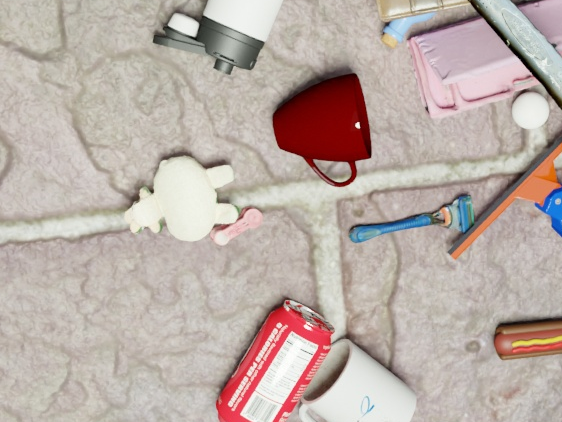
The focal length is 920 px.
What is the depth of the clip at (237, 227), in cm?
94.3
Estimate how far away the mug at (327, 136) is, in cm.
92.5
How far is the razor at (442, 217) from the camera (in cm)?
100.3
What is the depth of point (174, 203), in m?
0.888
